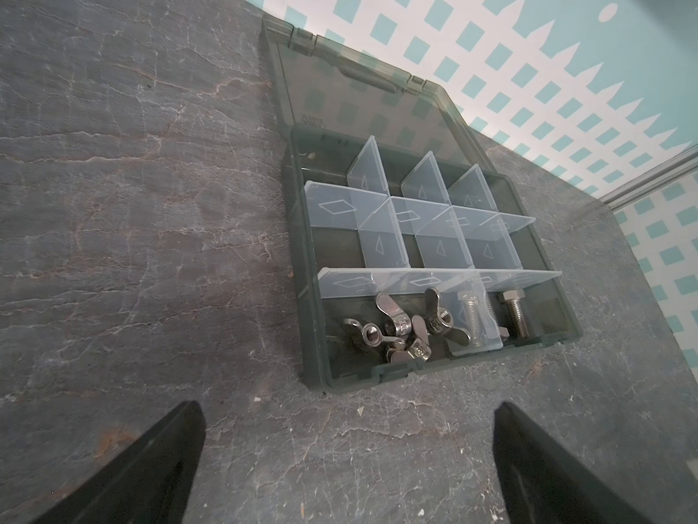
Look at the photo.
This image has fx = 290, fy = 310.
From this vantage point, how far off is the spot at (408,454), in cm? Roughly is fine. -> It's about 23 cm away.
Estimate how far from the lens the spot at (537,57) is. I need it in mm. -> Roughly 453 mm.
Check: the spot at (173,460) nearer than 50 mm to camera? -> nope
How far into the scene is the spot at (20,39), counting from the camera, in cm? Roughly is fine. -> Roughly 21 cm.
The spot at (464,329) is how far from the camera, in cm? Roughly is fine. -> I'd estimate 26 cm.
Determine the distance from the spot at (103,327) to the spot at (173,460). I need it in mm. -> It comes to 126 mm.
